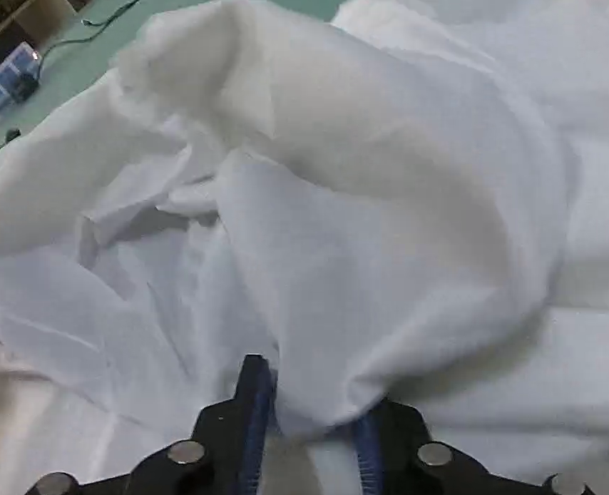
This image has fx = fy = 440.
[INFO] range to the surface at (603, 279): 9.3cm
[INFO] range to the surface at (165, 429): 12.5cm
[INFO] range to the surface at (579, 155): 11.6cm
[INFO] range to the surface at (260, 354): 11.2cm
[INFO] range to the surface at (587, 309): 9.2cm
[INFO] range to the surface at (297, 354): 10.3cm
